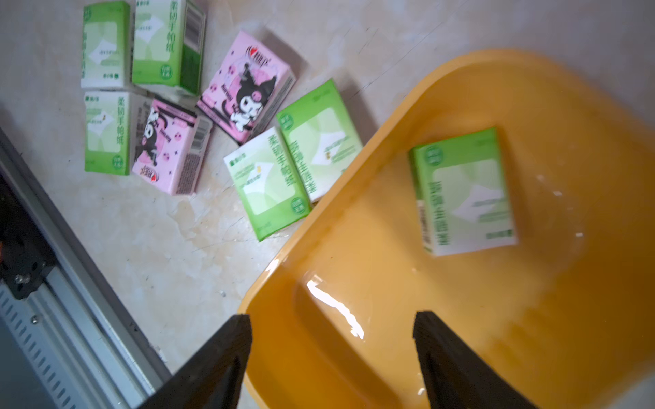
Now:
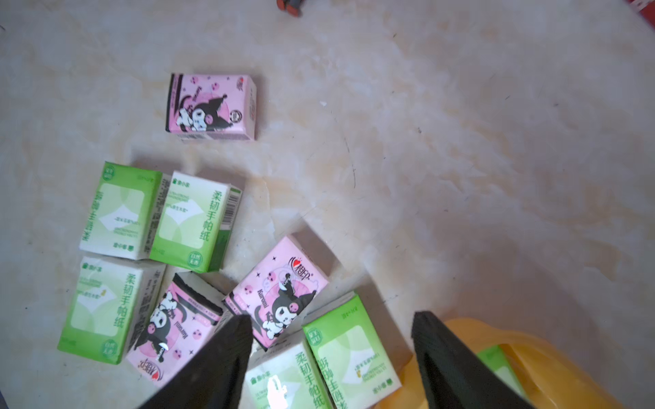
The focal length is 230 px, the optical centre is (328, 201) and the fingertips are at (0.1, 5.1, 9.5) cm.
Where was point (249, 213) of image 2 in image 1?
[216, 37]
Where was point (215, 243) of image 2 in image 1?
[182, 56]
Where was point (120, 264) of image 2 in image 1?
[111, 91]
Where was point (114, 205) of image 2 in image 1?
[96, 40]
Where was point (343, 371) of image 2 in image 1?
[312, 153]
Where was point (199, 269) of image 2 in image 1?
[171, 80]
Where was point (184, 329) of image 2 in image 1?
[167, 134]
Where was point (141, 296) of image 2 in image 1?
[133, 119]
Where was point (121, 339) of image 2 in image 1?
[125, 154]
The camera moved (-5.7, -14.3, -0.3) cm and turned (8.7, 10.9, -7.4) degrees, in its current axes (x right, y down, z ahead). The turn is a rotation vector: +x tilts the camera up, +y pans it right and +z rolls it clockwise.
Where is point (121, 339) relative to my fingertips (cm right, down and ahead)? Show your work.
In image 1: (125, 154)
Lens distortion: small
Without the rotation = (125, 154) rotated by (-8.7, -10.9, 7.4) degrees = (47, 150)
Shift in y = 150 - 339 = -189 px
Pixels from centre = 150 - 201 = -51 px
Depth = (focal length · move down - pixels from centre · move ahead) / shift = (230 · (-14.3) - (-51) · (-0.3)) / (-189) = (-3289 - 15.3) / (-189) = -3304.3 / (-189) = 17.5 cm
Right of the camera ≈ -15.8 cm
Down from the camera ≈ 9.8 cm
From the fingertips = (right, down, depth) - fingertips = (-15.8, 9.8, 17.5) - (0.1, 5.1, 9.5) = (-15.9, 4.7, 8.0) cm
Between the fingers? no
